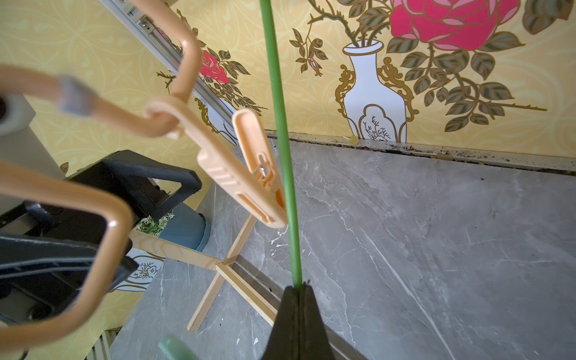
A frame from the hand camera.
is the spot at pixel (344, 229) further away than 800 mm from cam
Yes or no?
No.

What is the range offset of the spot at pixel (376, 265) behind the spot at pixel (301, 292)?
In this image, the spot at pixel (376, 265) is behind the spot at pixel (301, 292) by roughly 263 mm.

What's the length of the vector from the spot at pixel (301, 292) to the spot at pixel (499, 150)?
In the real scene, the spot at pixel (301, 292) and the spot at pixel (499, 150) are separated by 463 mm, point to point.

